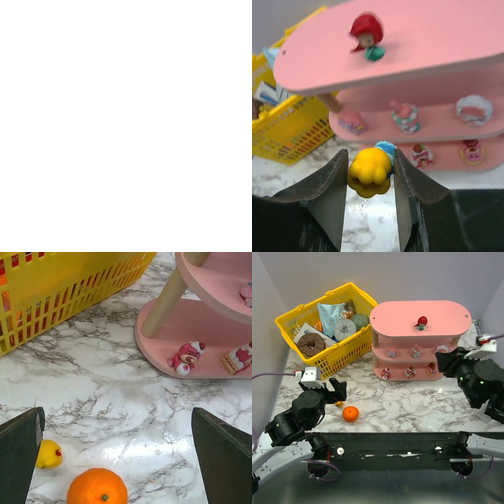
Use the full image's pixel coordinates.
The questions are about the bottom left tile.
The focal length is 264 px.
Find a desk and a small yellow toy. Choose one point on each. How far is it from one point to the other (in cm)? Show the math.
Desk: pixel (133, 385), depth ~ 46.1 cm
Small yellow toy: pixel (49, 454), depth ~ 32.2 cm
Offset across the image ~ 13.4 cm
Depth offset = 46.1 - 32.2 = 13.9 cm
Total distance = sqrt(offset across the image**2 + depth offset**2) = sqrt(13.4**2 + 13.9**2) = 19.3 cm
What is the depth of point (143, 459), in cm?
41.1
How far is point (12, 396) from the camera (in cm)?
39.0
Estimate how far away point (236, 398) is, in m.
0.521
